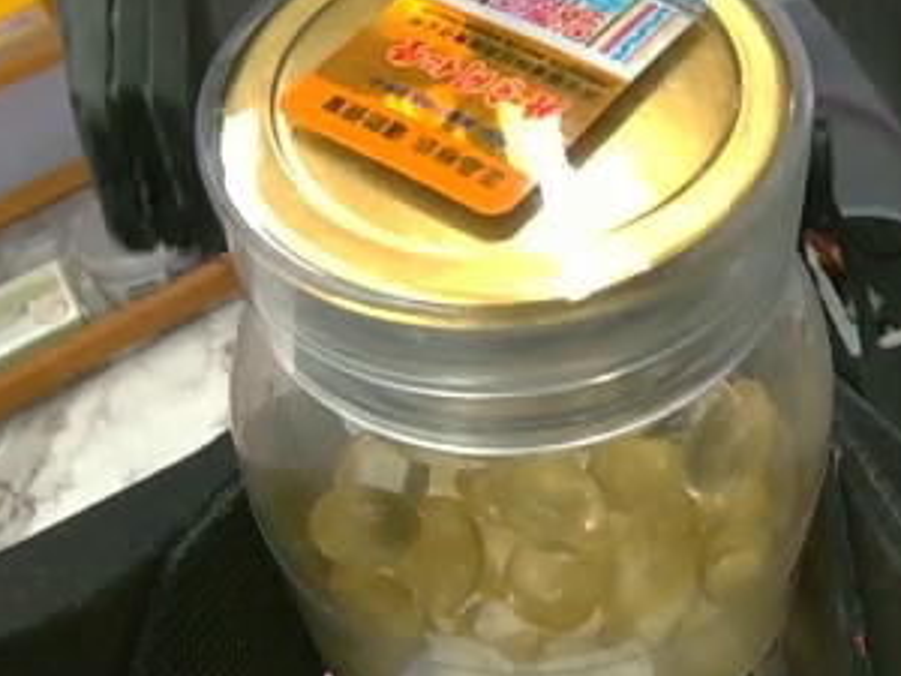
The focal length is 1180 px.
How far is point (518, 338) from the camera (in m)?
0.06
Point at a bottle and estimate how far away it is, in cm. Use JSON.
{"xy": [506, 145], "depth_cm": 6.7}
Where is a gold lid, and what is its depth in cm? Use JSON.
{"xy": [686, 139], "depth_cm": 6.7}
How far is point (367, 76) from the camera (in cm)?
7.1
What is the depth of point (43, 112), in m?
0.72
